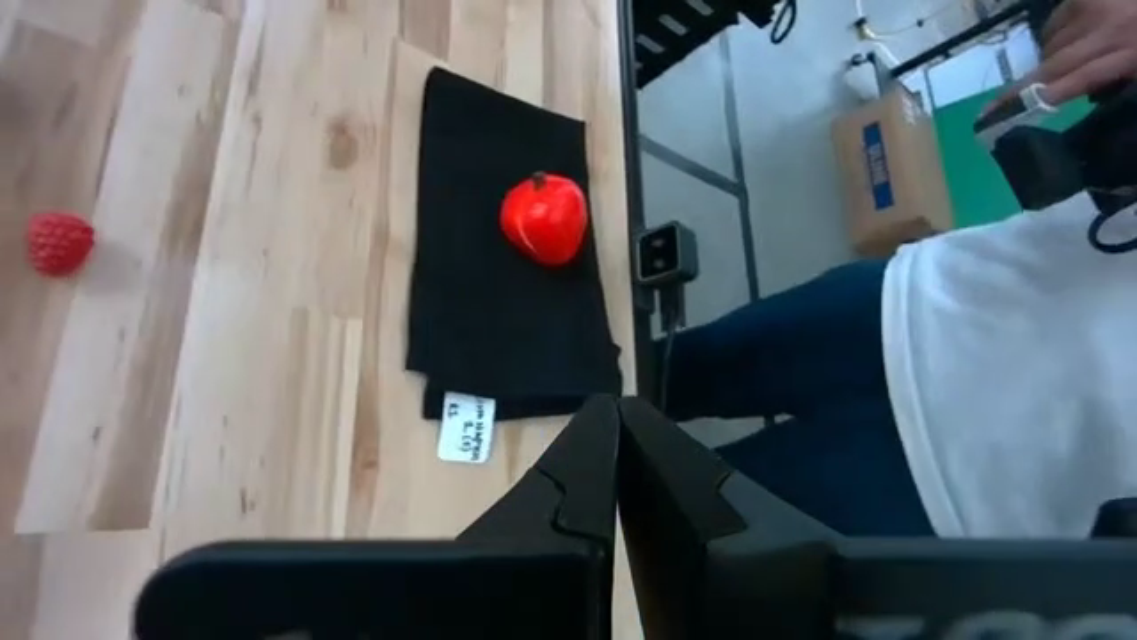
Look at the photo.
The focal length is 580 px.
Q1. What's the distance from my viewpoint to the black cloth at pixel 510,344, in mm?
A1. Roughly 388 millimeters from the viewpoint.

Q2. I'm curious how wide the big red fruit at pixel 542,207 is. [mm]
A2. 59 millimeters wide.

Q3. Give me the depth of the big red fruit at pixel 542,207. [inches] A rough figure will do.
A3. It's about 15 inches away.

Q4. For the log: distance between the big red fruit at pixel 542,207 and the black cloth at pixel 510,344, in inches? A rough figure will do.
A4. My estimate is 4 inches.

